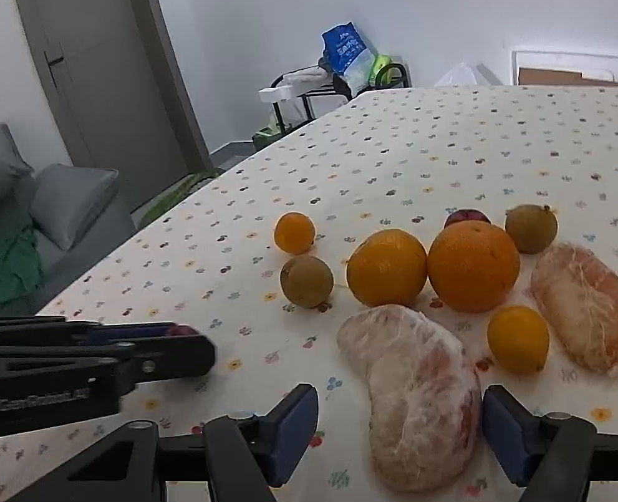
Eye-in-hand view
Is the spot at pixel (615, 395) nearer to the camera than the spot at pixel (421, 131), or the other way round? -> the spot at pixel (615, 395)
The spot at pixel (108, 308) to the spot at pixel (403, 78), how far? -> approximately 181.2 cm
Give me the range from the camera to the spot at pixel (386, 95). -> approximately 54.9 cm
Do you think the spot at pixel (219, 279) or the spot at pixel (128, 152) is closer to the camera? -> the spot at pixel (219, 279)
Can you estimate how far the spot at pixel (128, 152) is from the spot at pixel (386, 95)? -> approximately 238.9 cm
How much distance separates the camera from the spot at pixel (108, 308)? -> approximately 30.8 cm
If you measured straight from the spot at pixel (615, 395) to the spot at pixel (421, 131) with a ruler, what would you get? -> approximately 31.9 cm
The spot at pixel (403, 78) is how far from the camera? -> approximately 186.1 cm
